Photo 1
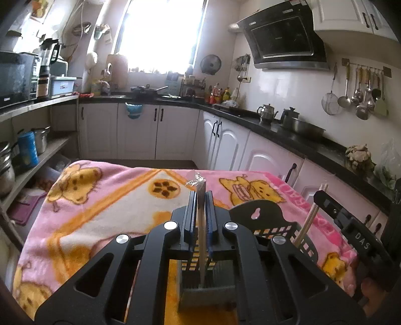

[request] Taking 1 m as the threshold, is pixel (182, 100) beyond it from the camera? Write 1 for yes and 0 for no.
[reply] 1
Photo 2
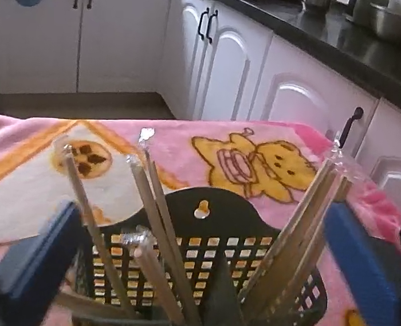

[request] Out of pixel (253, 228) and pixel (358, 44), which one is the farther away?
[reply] pixel (358, 44)
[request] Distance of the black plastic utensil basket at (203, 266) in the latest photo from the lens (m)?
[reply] 0.292 m
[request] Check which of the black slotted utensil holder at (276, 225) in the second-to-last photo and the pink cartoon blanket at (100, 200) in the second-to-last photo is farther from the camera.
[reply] the pink cartoon blanket
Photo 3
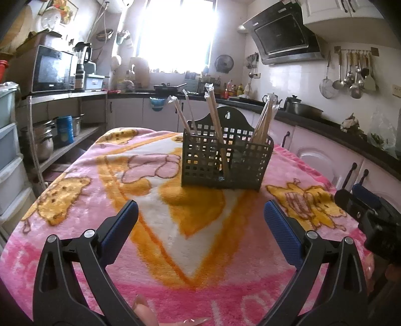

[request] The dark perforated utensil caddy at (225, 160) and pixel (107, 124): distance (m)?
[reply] 1.687 m
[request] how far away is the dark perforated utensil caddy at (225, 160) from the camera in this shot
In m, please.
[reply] 0.299 m
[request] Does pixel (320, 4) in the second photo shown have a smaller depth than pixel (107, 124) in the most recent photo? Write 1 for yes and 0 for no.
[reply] 1
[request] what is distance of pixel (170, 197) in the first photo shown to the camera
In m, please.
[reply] 0.388 m
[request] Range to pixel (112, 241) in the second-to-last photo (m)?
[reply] 0.258 m
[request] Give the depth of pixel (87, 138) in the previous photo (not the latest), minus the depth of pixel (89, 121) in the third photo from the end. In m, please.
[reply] -0.650 m
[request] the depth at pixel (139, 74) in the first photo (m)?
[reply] 1.664 m
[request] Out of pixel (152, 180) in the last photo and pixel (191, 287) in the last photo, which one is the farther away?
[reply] pixel (152, 180) in the last photo
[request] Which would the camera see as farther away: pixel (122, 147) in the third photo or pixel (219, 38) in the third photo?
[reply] pixel (219, 38) in the third photo
